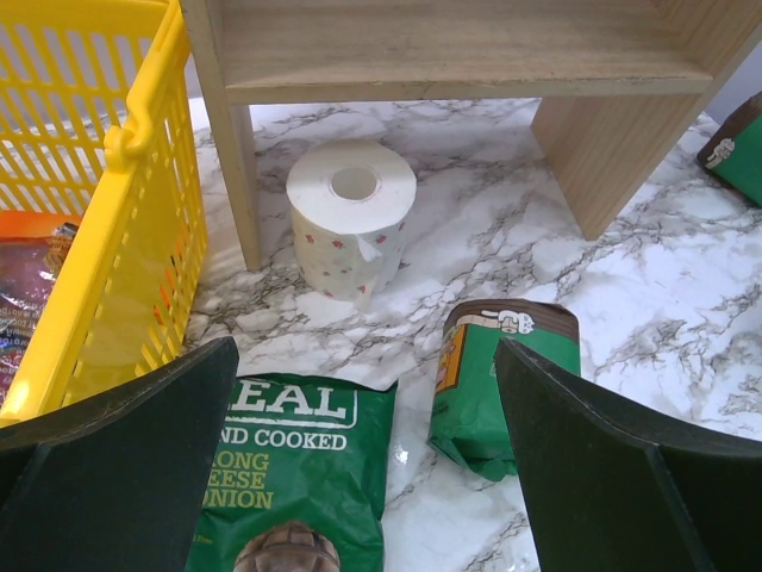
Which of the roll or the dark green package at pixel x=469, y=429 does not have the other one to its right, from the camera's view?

The dark green package.

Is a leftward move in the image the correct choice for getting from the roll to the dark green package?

No.

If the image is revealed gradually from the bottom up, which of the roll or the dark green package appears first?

The dark green package.

